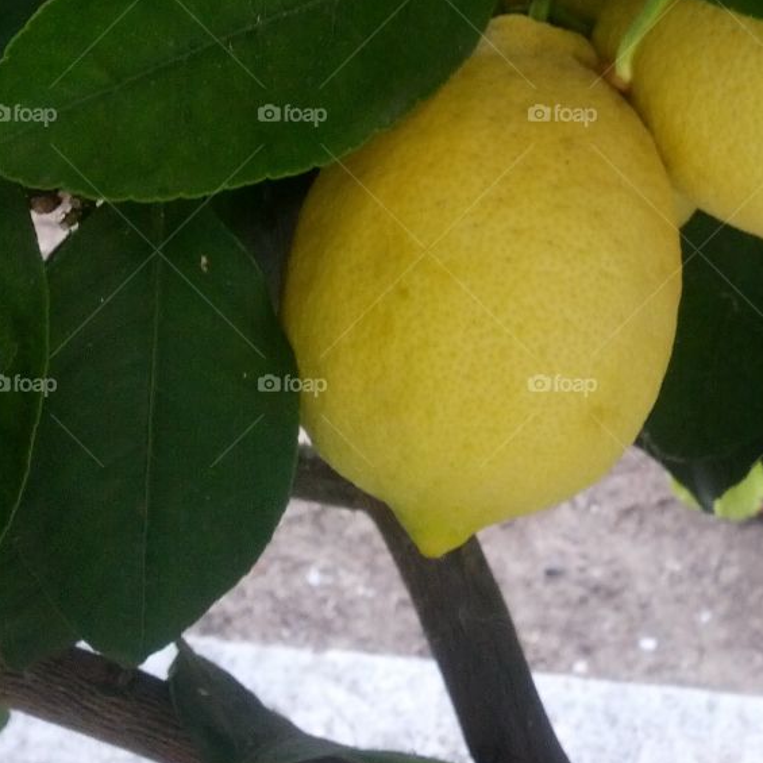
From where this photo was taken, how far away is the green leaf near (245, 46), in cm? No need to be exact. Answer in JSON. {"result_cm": 44}
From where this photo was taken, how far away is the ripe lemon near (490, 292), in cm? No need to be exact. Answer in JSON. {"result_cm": 44}
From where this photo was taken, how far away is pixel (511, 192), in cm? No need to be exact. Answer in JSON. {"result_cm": 45}
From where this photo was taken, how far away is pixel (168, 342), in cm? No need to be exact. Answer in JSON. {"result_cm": 48}
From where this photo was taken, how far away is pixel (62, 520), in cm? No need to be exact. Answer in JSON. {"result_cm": 47}
